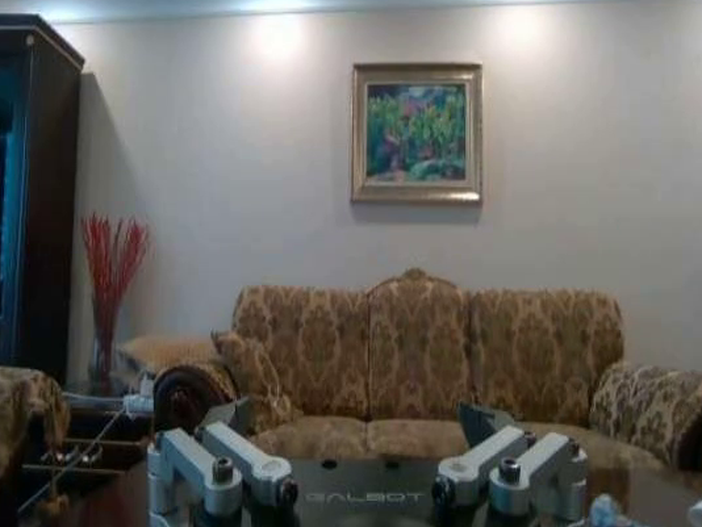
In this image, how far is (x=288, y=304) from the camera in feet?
7.47

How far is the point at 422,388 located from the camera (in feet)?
7.03

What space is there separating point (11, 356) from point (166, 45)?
5.467 ft

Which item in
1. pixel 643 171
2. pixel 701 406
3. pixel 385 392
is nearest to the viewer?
pixel 701 406

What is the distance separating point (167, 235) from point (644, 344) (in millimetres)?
2842

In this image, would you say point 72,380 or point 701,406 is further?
point 72,380

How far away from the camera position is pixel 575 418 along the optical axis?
2.08 metres

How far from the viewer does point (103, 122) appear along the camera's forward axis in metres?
2.71

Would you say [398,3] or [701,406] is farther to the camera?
[398,3]

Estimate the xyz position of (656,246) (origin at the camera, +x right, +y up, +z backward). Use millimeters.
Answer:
(1743, 72, -2516)

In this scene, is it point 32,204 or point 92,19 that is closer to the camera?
point 32,204

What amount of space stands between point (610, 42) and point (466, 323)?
1.60 m

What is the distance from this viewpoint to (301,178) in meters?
2.63

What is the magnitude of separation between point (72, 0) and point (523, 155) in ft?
9.94

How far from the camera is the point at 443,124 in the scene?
2.61 meters

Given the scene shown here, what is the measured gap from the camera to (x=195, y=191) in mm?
2641

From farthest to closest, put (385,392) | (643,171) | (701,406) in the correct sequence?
(643,171) > (385,392) > (701,406)

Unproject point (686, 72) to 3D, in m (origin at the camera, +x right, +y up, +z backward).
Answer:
(1.967, 0.838, -2.607)

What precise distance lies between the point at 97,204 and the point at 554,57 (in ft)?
9.57

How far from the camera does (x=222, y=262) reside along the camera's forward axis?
2593mm

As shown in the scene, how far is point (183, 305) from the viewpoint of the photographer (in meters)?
2.57

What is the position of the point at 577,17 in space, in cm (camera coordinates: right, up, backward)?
(137.1, 111.7, -266.1)

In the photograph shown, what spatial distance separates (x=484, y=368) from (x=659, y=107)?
1.63 metres
